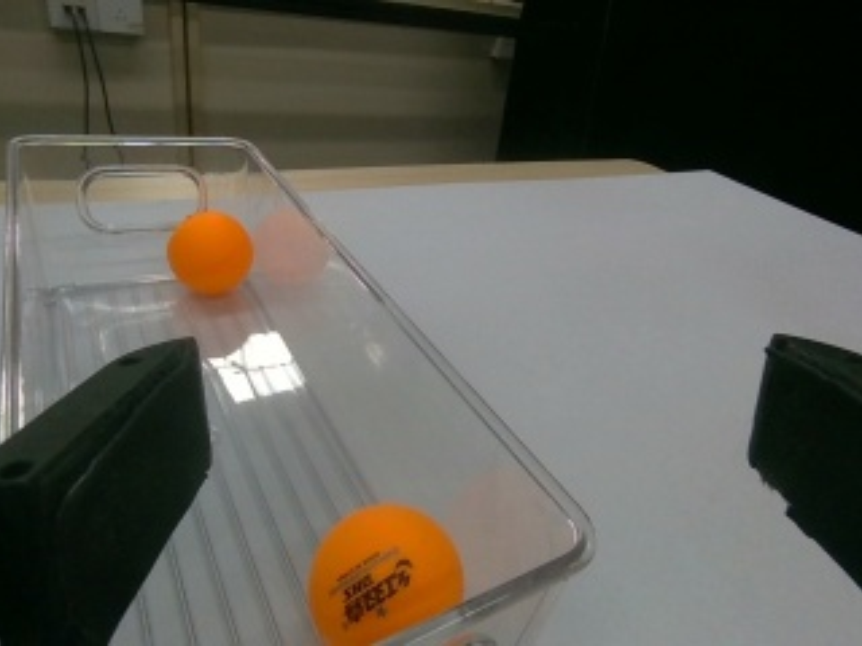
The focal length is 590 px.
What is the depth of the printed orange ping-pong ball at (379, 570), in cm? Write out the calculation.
Real span ≈ 3.8 cm
Endpoints: (310, 600), (451, 539)
Span in the image = sqrt((451 - 310)^2 + (600 - 539)^2) = 154 px
Depth = focal length * real span / span in the image = 590 * 3.8 / 154 = 14.6 cm
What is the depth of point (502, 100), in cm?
186.4
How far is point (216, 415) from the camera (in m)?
0.23
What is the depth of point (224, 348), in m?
0.26
